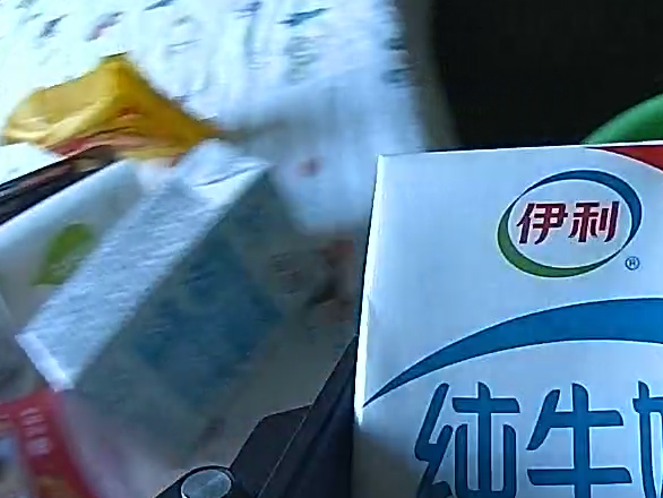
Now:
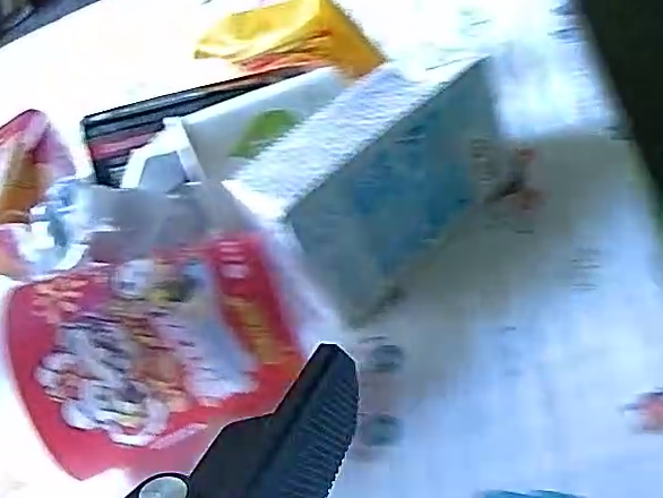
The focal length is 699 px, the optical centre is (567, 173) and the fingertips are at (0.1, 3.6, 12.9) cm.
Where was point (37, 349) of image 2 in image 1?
out of view
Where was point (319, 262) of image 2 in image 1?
[121, 419]
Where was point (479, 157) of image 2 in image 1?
[283, 271]
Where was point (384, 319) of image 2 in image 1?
[209, 449]
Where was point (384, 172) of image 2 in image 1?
[172, 318]
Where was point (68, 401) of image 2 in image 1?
out of view
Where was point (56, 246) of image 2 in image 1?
out of view
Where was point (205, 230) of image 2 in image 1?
[17, 378]
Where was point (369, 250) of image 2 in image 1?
[174, 394]
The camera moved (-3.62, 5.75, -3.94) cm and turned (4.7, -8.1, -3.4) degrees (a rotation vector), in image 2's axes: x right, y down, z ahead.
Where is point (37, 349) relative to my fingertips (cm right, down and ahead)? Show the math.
Match in image 1: out of view, so can't triangulate
Depth ≈ 17.6 cm
Right of the camera ≈ -17.5 cm
Down from the camera ≈ 5.8 cm
From the fingertips = (right, down, depth) − fingertips = (-17.5, 5.8, 17.6) − (0.1, 3.6, 12.9) = (-17.6, 2.2, 4.7) cm
Between the fingers? no
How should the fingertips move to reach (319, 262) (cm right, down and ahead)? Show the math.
Match in image 1: (121, 419)
Lens distortion: too large to triangulate
Depth ≈ 24.0 cm
Right of the camera ≈ -9.0 cm
Down from the camera ≈ 3.2 cm
From the fingertips = (right, down, depth) − fingertips = (-9.0, 3.2, 24.0) − (0.1, 3.6, 12.9) = (-9.1, -0.4, 11.1) cm
Between the fingers? no
